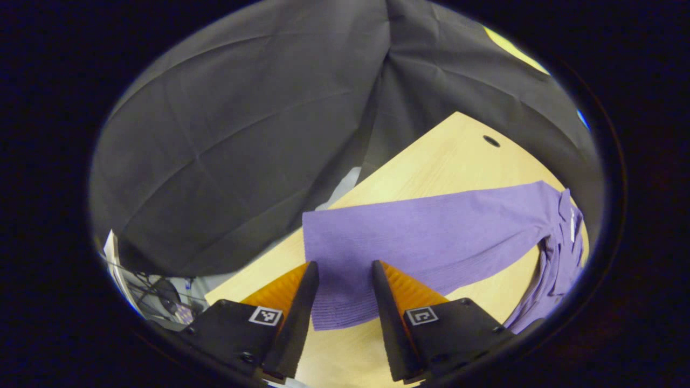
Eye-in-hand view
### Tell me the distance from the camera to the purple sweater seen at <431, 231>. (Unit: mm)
176

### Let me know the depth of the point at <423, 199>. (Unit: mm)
202

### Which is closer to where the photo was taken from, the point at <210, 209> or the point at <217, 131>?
point at <217, 131>

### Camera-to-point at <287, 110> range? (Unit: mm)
488

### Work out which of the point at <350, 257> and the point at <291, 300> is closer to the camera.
point at <291, 300>

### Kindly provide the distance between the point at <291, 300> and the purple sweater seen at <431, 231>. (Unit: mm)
162

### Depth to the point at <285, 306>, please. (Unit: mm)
75

